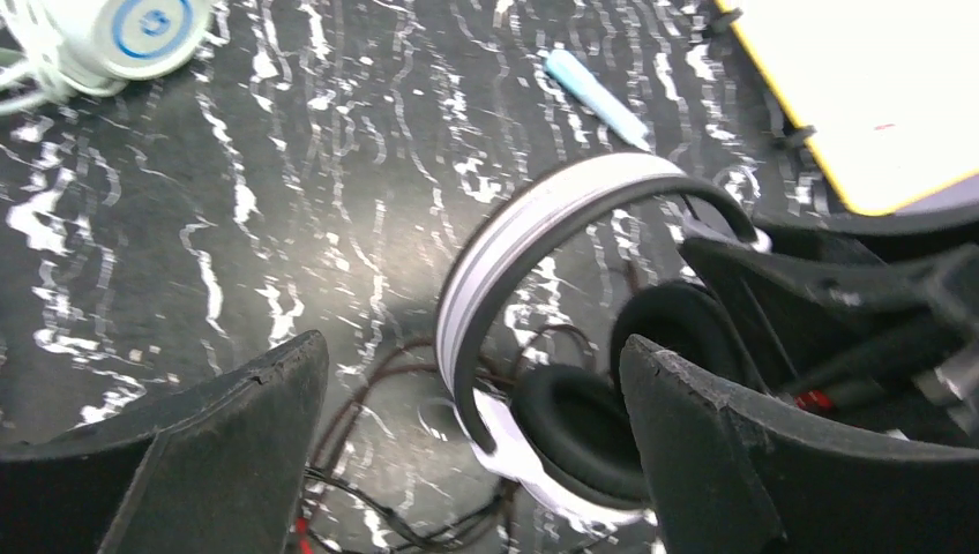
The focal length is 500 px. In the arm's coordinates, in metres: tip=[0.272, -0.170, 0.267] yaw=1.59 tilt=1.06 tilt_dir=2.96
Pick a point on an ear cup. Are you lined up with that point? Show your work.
Ear cup: pixel (596, 478)
Going straight down, the gripper lands at: (366, 349)
Offset right in the picture ≈ 0.084 m
Offset up in the picture ≈ -0.061 m
Picture right, in the arm's axes = (cos(yaw), sin(yaw)) = (cos(1.59), sin(1.59)) = (-0.019, 1.000)
Picture up, in the arm's axes = (-sin(yaw), cos(yaw)) = (-1.000, -0.019)
Move = offset right × picture right + offset up × picture up = 0.084 × (-0.019, 1.000) + (-0.061) × (-1.000, -0.019) = (0.059, 0.085) m
New position = tip + move = (0.272, -0.170) + (0.059, 0.085) = (0.331, -0.085) m
Length of the move = √(0.059² + 0.085²) = 0.103 m
Lined up (within 0.02 m)? 0.103 ≥ 0.02, so no
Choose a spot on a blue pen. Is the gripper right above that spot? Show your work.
Blue pen: pixel (562, 64)
Going straight down, the gripper lands at: (366, 349)
Offset right in the picture ≈ 0.166 m
Offset up in the picture ≈ 0.264 m
Picture right, in the arm's axes = (cos(yaw), sin(yaw)) = (cos(1.59), sin(1.59)) = (-0.019, 1.000)
Picture up, in the arm's axes = (-sin(yaw), cos(yaw)) = (-1.000, -0.019)
Move = offset right × picture right + offset up × picture up = 0.166 × (-0.019, 1.000) + 0.264 × (-1.000, -0.019) = (-0.267, 0.161) m
New position = tip + move = (0.272, -0.170) + (-0.267, 0.161) = (0.005, -0.009) m
Length of the move = √((-0.267)² + 0.161²) = 0.312 m
Lined up (within 0.02 m)? 0.312 ≥ 0.02, so no
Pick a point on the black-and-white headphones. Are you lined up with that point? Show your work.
Black-and-white headphones: pixel (552, 439)
Going straight down, the gripper lands at: (366, 349)
Offset right in the picture ≈ 0.063 m
Offset up in the picture ≈ -0.042 m
Picture right, in the arm's axes = (cos(yaw), sin(yaw)) = (cos(1.59), sin(1.59)) = (-0.019, 1.000)
Picture up, in the arm's axes = (-sin(yaw), cos(yaw)) = (-1.000, -0.019)
Move = offset right × picture right + offset up × picture up = 0.063 × (-0.019, 1.000) + (-0.042) × (-1.000, -0.019) = (0.041, 0.064) m
New position = tip + move = (0.272, -0.170) + (0.041, 0.064) = (0.313, -0.106) m
Length of the move = √(0.041² + 0.064²) = 0.076 m
Lined up (within 0.02 m)? 0.076 ≥ 0.02, so no
